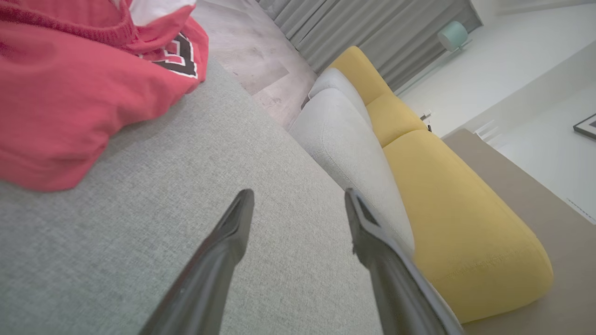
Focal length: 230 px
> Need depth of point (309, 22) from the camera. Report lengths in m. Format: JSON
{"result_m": 3.13}
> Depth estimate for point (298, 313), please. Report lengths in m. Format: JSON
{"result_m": 0.19}
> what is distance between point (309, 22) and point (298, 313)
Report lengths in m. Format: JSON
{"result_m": 3.72}
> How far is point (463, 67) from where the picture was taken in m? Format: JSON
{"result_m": 2.38}
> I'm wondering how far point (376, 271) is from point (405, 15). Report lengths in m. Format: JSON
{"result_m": 3.87}
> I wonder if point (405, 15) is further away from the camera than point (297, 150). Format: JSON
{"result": true}
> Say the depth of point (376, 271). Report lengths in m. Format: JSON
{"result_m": 0.07}
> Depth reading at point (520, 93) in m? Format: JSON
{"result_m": 1.54}
